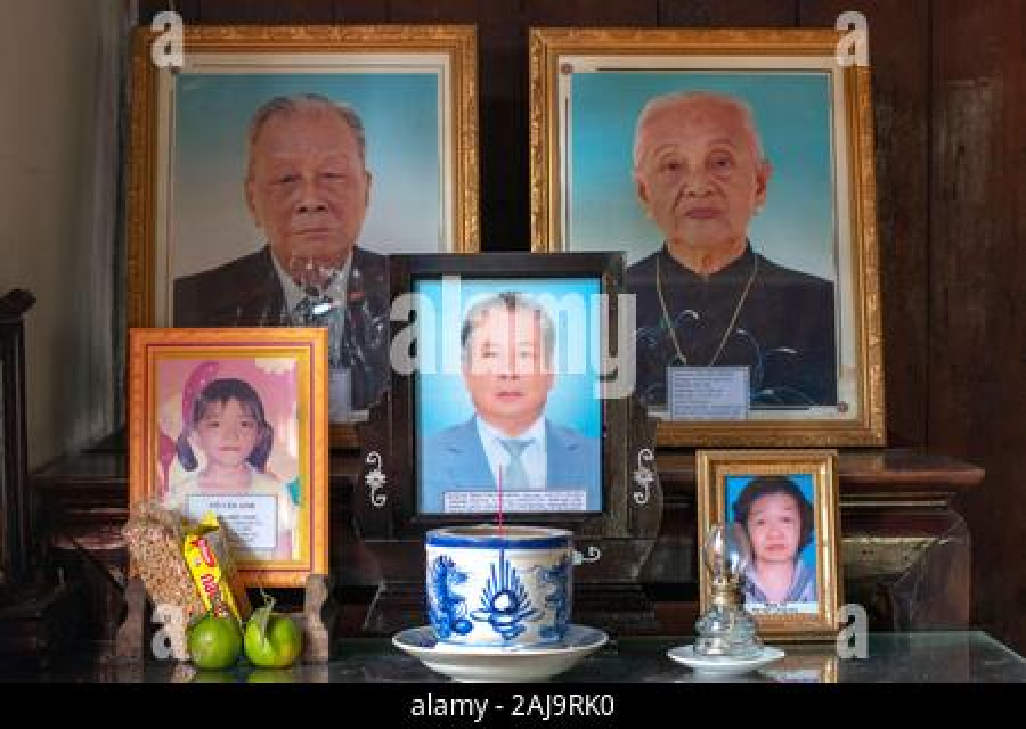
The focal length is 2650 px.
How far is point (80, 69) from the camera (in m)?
2.912
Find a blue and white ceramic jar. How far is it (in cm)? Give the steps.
Position in the image: (500, 584)
Edges: (427, 584), (571, 586)
Size in pixels = sqrt((571 - 427)**2 + (586 - 584)**2) = 144 px
Real size ~ 13.5 cm
Distance = focal length * real size / size in pixels = 2650 * 13.5 / 144 = 248.4 cm
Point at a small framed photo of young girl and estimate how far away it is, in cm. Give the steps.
Position in the image: (238, 440)
Edges: (183, 329), (304, 582)
Size in pixels = sqrt((304 - 183)**2 + (582 - 329)**2) = 280 px
Real size ~ 28.0 cm
Distance = focal length * real size / size in pixels = 2650 * 28.0 / 280 = 265.0 cm
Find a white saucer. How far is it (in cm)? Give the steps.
Position in the image: (500, 657)
Edges: (397, 648), (605, 643)
Size in pixels = sqrt((605 - 397)**2 + (648 - 643)**2) = 208 px
Real size ~ 19.4 cm
Distance = focal length * real size / size in pixels = 2650 * 19.4 / 208 = 247.2 cm
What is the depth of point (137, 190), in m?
2.893
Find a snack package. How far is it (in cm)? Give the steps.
Position in the image: (163, 570)
Edges: (144, 502), (188, 657)
Size in pixels = sqrt((188 - 144)**2 + (657 - 502)**2) = 161 px
Real size ~ 15.7 cm
Distance = focal length * real size / size in pixels = 2650 * 15.7 / 161 = 258.4 cm
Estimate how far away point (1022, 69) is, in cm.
305.8
